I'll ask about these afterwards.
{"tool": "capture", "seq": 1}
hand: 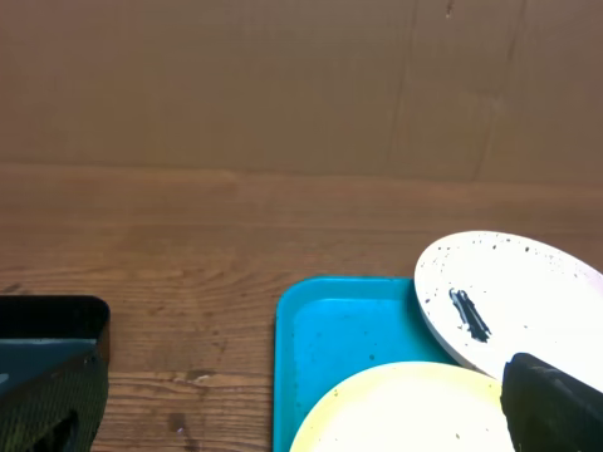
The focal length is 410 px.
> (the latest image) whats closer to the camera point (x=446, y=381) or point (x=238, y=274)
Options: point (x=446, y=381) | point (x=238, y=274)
point (x=446, y=381)
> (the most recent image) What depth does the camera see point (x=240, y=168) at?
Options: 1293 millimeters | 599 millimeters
599 millimeters
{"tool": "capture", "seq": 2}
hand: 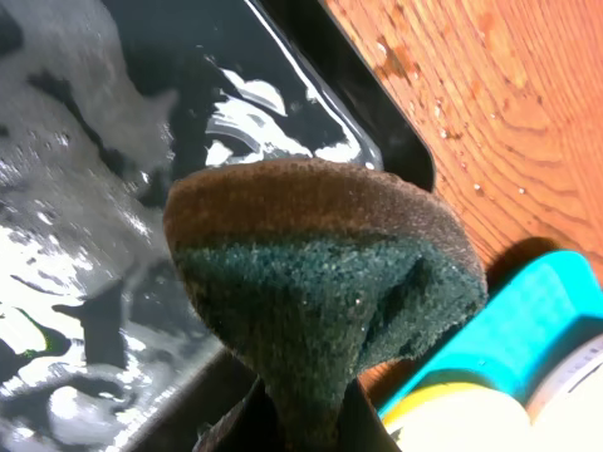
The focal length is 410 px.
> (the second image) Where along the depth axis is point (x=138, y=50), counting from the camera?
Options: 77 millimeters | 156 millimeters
156 millimeters
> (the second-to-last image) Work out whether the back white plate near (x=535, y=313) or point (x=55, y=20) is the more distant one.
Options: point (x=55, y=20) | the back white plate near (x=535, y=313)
point (x=55, y=20)
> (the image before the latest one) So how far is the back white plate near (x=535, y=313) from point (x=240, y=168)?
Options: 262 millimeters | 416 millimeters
416 millimeters
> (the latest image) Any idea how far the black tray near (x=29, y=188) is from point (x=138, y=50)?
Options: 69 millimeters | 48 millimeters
69 millimeters
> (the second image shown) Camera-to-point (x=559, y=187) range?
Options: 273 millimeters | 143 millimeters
273 millimeters
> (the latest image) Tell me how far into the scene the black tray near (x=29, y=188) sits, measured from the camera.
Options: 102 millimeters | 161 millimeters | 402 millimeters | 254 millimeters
161 millimeters
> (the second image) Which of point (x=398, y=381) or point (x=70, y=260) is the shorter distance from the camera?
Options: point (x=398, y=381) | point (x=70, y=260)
point (x=70, y=260)
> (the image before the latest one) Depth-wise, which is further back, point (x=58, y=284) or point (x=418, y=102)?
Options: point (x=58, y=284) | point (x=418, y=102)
point (x=418, y=102)
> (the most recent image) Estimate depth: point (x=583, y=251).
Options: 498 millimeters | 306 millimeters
306 millimeters
